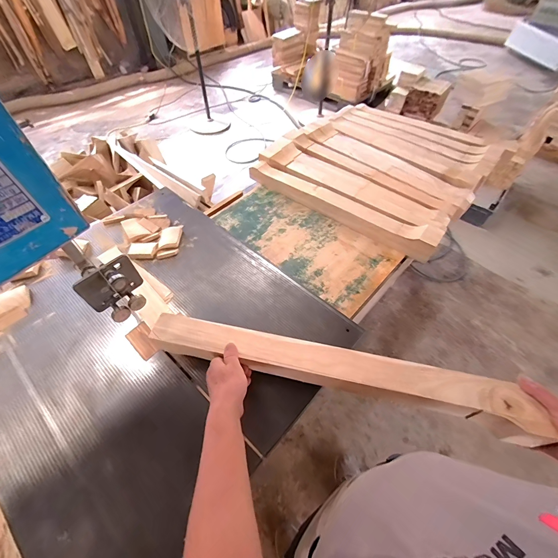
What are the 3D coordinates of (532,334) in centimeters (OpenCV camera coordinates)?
(147.2, 32.2, 167.1)

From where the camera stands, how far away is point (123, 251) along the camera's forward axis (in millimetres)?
778

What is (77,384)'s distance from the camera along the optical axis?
1.897 feet

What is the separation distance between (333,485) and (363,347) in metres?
0.66

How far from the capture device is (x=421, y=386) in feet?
1.67

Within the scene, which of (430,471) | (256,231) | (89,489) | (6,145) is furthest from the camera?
(256,231)

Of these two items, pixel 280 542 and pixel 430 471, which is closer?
pixel 430 471

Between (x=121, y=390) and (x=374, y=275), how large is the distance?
2.380 ft

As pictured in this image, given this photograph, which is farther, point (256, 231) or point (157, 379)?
point (256, 231)

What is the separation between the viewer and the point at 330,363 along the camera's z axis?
1.748ft

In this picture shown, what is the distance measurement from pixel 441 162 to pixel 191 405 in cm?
126.2

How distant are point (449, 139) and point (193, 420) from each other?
1.46m

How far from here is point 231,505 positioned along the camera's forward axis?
1.118ft

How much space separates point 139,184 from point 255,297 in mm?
883

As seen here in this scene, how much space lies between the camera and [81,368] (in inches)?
23.57

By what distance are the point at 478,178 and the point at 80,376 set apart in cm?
136.8

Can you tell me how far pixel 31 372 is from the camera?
0.59 meters

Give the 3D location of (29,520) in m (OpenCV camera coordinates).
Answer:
(-0.392, 0.379, 0.452)

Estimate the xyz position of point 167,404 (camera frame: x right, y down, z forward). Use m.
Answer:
(-0.215, 0.242, 0.555)

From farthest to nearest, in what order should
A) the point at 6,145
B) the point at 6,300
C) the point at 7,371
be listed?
the point at 6,300
the point at 7,371
the point at 6,145

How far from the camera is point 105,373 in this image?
594mm

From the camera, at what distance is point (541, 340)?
64.86 inches
